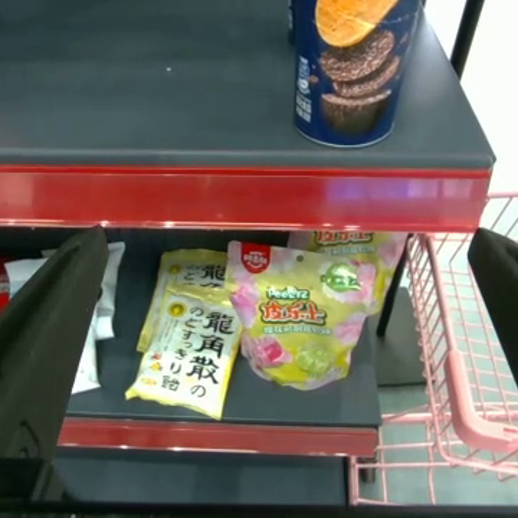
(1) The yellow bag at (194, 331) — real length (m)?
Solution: Around 0.172 m.
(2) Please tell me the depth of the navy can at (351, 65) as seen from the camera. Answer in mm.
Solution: Around 255 mm.
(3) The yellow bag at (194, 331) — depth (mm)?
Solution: Around 662 mm.
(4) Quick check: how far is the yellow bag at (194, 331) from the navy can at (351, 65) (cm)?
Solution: Around 47.3 cm.
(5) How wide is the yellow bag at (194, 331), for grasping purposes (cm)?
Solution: Around 12.0 cm.
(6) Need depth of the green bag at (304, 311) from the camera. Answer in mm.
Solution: Around 548 mm.
